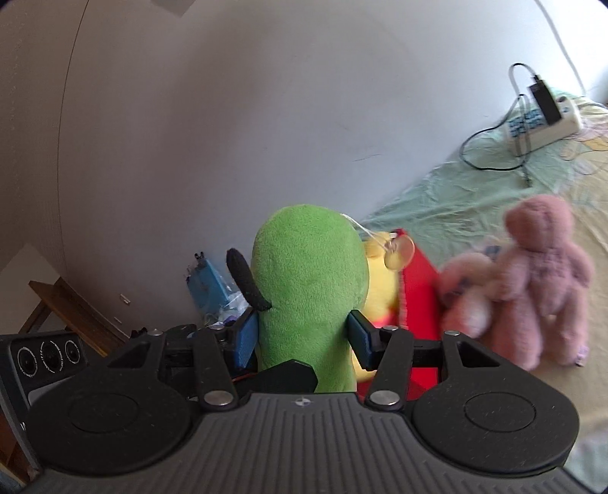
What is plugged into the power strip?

A black plug or adapter

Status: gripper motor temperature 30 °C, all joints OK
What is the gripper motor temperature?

30 °C

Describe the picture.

A black gripper is at a green plush toy, with pink teddy bears, a yellow toy and a white power strip on a pale patterned sheet beside a plain wall.

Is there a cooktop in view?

No, there isn't

Taking 40 cm as the threshold, is the pink teddy bear at <539, 281> beyond it from the camera?

No

How far does the camera sit from the point at <418, 288>? No need to be exact. Tell me briefly.

About 27 cm from the camera.

